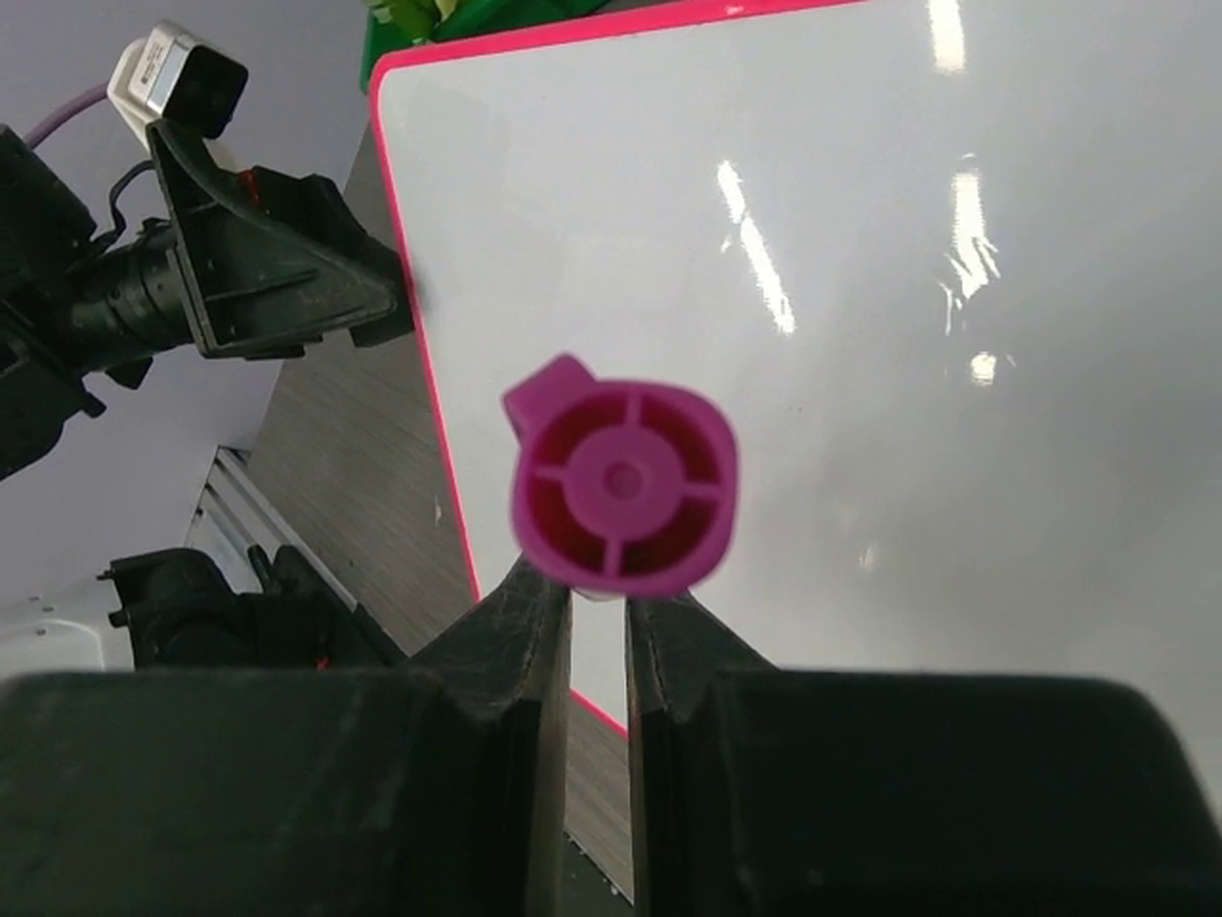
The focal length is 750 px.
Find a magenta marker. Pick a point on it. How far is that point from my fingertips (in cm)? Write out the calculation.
Where the fingertips would meet: at (599, 548), depth ≈ 14.9 cm
Magenta marker: at (625, 482), depth ≈ 6.9 cm
Forward = object depth - fingertip depth = 6.9 - 14.9 = -8.0 cm
Right of the fingertips ≈ 0.4 cm
Down from the fingertips ≈ -1.6 cm
Total distance = sqrt(forward^2 + right^2 + down^2) = sqrt((-8.0)^2 + 0.4^2 + (-1.6)^2) = 8.2 cm
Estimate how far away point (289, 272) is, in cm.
32.7
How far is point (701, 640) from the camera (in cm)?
8.9
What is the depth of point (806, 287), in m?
0.198
